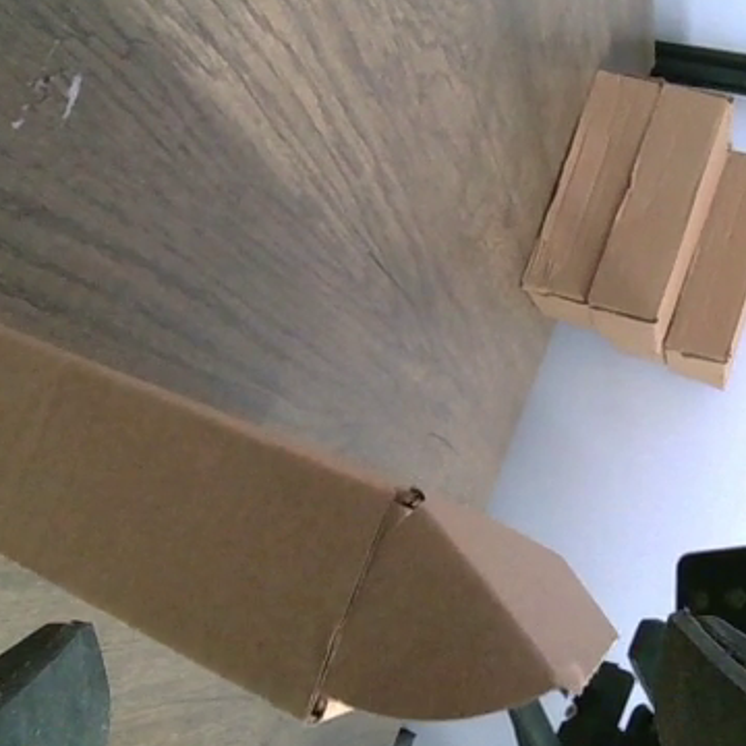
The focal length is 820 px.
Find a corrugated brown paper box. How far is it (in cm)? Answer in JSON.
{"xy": [324, 585], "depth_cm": 10.1}
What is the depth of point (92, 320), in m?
0.230
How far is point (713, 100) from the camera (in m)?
0.599
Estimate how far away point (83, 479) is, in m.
0.116
